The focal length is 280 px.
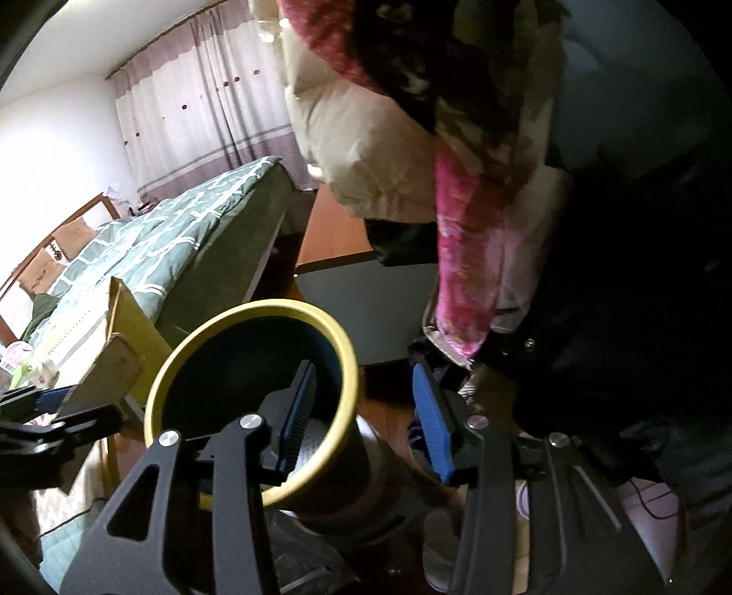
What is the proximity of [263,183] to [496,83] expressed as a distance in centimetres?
173.3

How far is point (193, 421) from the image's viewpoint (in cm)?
26.6

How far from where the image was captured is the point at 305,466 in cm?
16.6

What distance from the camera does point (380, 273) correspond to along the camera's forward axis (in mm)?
610

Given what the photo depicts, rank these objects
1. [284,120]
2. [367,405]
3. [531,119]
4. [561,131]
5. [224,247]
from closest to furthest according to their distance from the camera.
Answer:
[561,131], [531,119], [367,405], [224,247], [284,120]

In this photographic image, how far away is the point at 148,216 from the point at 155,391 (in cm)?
225.1

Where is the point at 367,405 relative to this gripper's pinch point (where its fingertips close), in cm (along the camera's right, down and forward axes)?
(1.4, 31.0, 74.0)

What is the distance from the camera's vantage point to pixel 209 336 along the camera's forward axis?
0.303 meters

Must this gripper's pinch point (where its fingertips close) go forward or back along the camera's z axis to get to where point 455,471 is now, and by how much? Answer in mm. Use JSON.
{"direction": "back", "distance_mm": 69}

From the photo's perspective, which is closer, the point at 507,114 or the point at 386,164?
the point at 507,114

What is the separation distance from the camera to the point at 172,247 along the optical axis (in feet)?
2.854

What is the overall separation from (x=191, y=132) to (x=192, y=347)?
318.7 cm

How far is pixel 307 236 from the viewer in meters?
0.704

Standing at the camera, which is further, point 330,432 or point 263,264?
point 263,264

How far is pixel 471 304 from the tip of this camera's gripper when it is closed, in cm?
8.0

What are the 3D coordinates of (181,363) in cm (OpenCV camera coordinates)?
(-21.4, 7.6, 27.7)

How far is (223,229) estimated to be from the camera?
3.555ft

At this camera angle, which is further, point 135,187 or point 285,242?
point 135,187

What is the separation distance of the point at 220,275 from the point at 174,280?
26.1 centimetres

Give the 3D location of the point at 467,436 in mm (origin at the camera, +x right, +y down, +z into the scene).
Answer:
(31, 40, 72)

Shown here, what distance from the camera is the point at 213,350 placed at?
308 millimetres

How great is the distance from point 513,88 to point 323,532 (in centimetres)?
60.0

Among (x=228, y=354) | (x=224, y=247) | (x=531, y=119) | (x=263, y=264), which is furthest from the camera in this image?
(x=263, y=264)

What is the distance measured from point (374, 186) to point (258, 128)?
2.923m

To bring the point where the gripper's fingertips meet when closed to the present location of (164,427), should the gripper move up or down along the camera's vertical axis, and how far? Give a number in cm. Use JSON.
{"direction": "down", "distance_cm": 9.8}

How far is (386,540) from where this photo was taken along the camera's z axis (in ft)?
1.741

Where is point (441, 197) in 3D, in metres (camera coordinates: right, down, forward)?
(0.042, -0.055, 0.140)
